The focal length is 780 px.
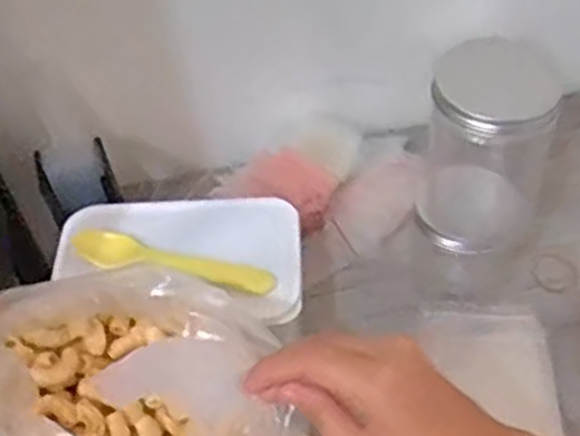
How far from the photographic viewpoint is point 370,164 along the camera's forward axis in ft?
2.643

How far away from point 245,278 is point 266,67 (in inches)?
11.27

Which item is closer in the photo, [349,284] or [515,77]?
[515,77]

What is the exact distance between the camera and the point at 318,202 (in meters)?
0.765

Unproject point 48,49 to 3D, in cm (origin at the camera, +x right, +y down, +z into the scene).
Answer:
(-20.8, -14.5, 74.8)

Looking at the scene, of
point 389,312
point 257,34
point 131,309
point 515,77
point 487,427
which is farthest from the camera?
point 257,34

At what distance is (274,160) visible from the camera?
0.760m

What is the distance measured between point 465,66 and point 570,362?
0.926ft

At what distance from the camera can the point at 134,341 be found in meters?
0.547

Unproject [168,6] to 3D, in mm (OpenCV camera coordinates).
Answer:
(-107, -192, 770)

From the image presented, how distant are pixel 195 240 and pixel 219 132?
0.214 metres

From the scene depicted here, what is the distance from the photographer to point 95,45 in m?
0.762

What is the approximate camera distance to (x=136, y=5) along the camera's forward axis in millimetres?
754

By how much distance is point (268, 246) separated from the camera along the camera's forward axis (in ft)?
2.093

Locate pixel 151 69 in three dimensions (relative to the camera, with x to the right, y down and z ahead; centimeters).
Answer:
(-12.8, -13.8, 79.0)

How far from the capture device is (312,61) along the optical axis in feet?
2.703

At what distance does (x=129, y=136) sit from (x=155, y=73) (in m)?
0.068

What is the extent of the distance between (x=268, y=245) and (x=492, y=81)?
0.217 m

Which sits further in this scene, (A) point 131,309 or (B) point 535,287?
(B) point 535,287

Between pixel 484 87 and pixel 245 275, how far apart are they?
0.757 ft

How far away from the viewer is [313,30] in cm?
81.0

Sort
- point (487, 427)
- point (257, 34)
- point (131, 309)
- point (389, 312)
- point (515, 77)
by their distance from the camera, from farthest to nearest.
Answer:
point (257, 34)
point (389, 312)
point (515, 77)
point (131, 309)
point (487, 427)

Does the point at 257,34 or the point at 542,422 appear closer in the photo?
the point at 542,422
